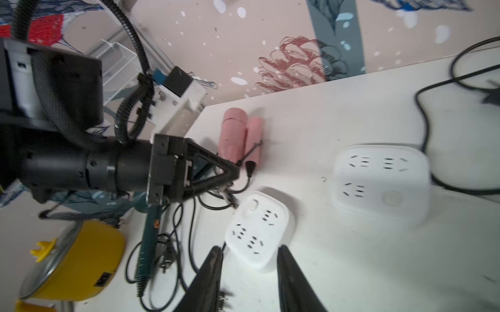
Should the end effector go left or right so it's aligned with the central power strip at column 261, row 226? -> right
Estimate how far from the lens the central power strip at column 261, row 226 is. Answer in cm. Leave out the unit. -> 26.8
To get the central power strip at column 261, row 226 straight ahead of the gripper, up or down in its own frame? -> down
